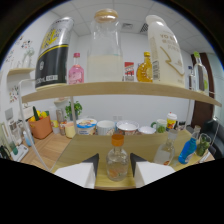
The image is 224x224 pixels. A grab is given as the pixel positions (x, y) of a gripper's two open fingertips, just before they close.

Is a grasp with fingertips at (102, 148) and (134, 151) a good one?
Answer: Yes

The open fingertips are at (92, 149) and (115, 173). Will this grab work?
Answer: No

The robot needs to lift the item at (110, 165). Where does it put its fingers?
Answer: [[103, 153], [131, 154]]

